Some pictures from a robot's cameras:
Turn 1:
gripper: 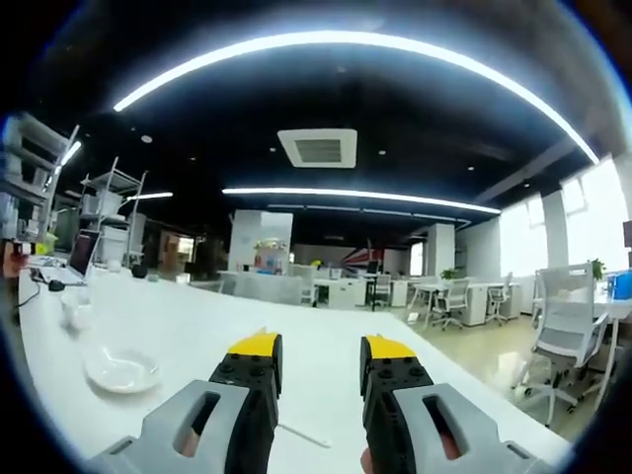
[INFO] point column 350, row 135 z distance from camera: 2.2 m
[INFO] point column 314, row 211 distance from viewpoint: 5.2 m
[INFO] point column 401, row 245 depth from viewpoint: 5.1 m
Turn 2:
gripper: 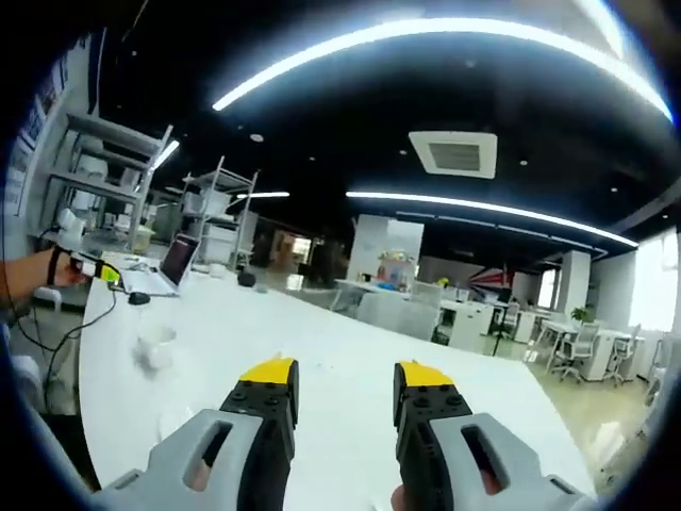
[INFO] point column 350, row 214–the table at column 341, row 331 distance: 4.8 m
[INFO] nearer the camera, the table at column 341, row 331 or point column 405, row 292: the table at column 341, row 331
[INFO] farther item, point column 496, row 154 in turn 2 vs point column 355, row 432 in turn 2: point column 496, row 154 in turn 2
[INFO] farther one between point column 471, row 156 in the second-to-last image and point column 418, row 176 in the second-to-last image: point column 418, row 176 in the second-to-last image
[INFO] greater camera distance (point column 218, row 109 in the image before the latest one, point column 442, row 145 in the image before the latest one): point column 442, row 145 in the image before the latest one
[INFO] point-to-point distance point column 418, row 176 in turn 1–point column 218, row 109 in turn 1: 3.2 m
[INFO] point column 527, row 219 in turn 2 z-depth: 3.4 m
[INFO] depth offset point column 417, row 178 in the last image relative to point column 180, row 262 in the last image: 2.4 m
